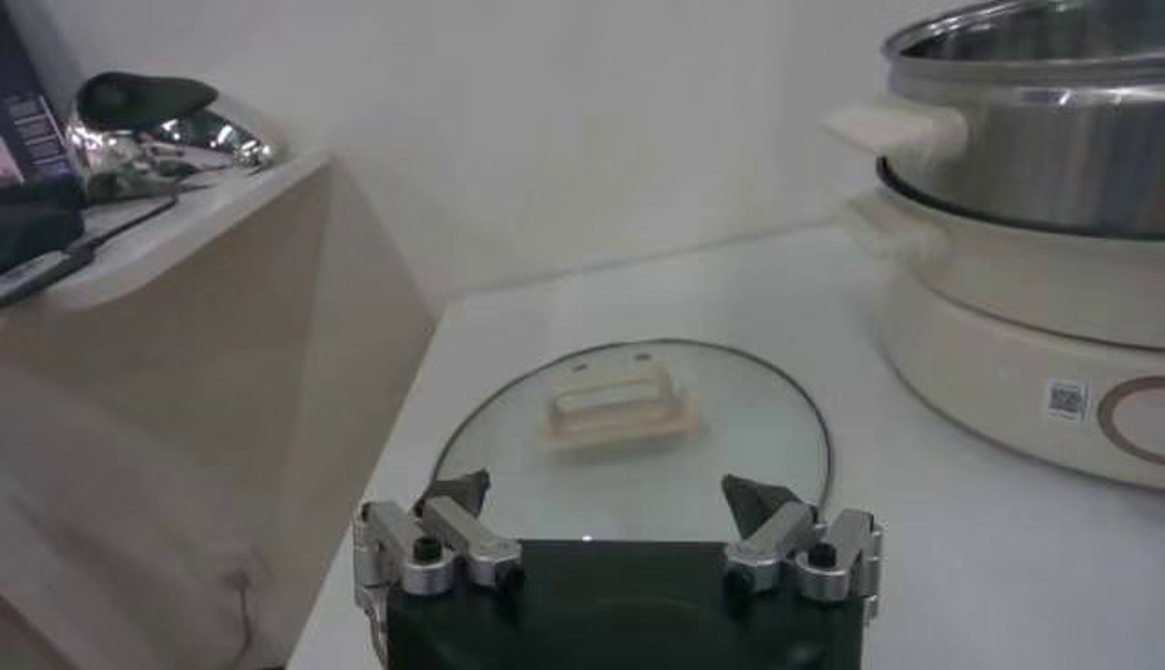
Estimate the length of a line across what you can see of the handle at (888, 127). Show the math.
True size ~ 7.7 cm
Edge pixels: (830, 115), (966, 144)
Size in the image = sqrt((966 - 830)**2 + (144 - 115)**2) = 139 px
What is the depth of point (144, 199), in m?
0.56
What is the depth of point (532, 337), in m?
0.60
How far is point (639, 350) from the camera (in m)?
0.53
